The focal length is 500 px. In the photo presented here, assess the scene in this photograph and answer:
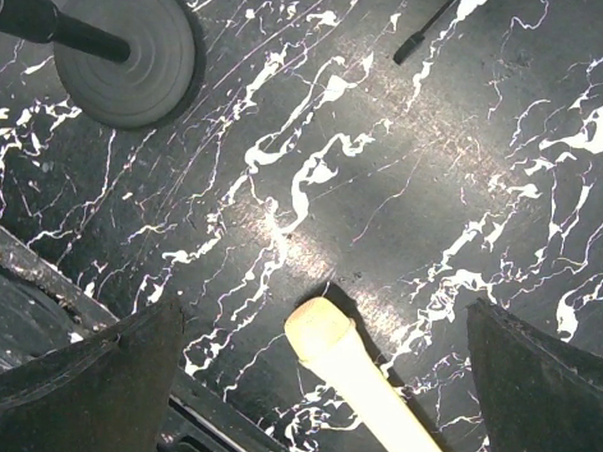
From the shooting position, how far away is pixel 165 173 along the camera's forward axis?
39.4 centimetres

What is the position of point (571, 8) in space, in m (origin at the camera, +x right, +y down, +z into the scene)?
(0.184, -0.149, 0.335)

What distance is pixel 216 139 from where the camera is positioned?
1.260 feet

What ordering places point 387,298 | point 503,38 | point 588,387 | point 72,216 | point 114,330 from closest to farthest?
1. point 588,387
2. point 114,330
3. point 503,38
4. point 387,298
5. point 72,216

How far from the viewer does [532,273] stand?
14.45 inches

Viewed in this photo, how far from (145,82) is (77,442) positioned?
1.105 feet

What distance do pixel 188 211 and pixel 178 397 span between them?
163mm

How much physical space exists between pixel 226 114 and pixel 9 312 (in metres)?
0.256

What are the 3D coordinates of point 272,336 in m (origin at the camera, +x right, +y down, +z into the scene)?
(-0.023, 0.089, 0.404)

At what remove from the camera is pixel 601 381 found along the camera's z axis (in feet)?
0.267

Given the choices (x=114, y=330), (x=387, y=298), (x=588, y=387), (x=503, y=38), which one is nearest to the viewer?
(x=588, y=387)

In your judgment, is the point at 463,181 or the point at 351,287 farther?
the point at 351,287

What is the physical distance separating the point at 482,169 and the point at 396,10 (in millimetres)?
127

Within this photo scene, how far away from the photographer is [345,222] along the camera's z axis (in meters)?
0.380

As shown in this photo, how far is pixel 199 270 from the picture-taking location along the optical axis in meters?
0.403

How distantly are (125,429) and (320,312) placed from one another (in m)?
0.255

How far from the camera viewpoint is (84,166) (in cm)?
40.2

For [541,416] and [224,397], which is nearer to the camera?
[541,416]

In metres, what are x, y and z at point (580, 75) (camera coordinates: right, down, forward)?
(0.195, -0.105, 0.341)

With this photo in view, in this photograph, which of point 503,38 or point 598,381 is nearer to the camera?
point 598,381

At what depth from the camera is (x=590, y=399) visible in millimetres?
76

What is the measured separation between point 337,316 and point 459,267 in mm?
100

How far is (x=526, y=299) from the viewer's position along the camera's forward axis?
14.58 inches
